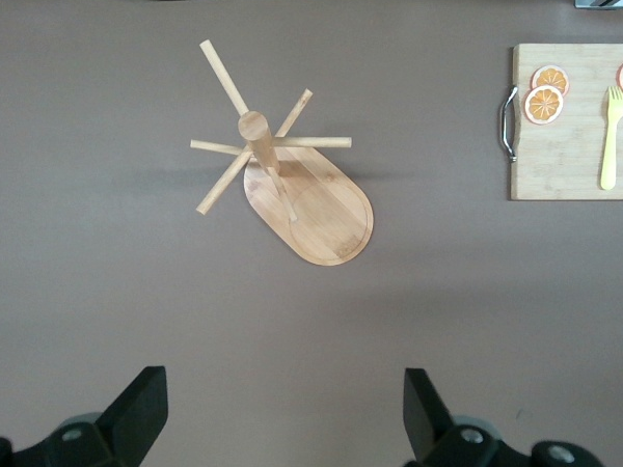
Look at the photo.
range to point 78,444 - 100 mm
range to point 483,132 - 630 mm
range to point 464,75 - 624 mm
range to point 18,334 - 606 mm
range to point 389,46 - 617 mm
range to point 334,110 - 617 mm
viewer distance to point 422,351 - 638 mm
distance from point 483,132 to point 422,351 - 359 mm
